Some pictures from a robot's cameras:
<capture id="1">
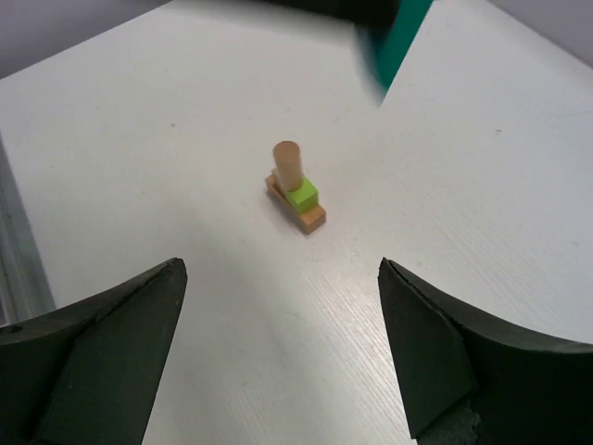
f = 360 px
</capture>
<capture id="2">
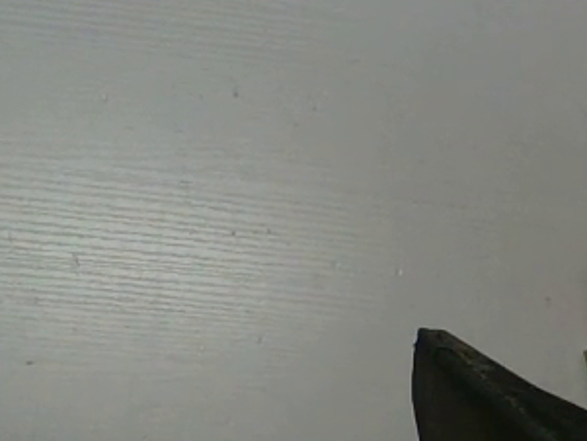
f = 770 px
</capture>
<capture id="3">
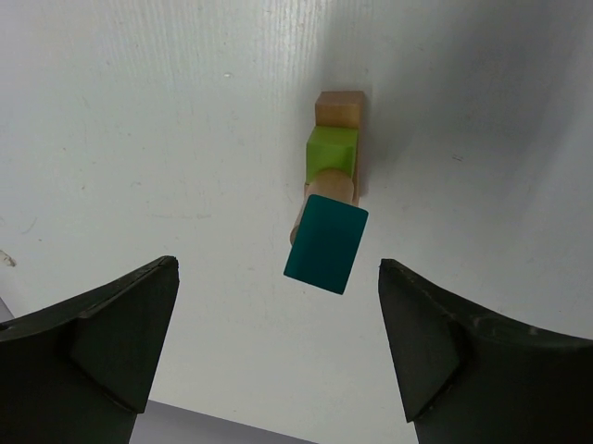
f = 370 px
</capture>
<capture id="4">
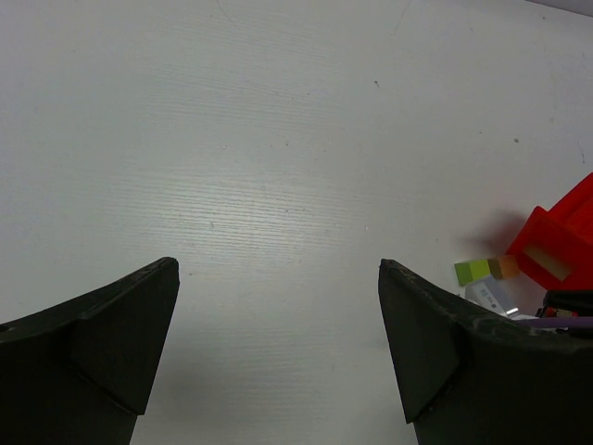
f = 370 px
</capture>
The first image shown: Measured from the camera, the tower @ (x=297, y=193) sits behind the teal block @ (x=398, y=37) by 26.2 cm.
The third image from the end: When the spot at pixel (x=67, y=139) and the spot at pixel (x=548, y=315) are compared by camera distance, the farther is the spot at pixel (x=548, y=315).
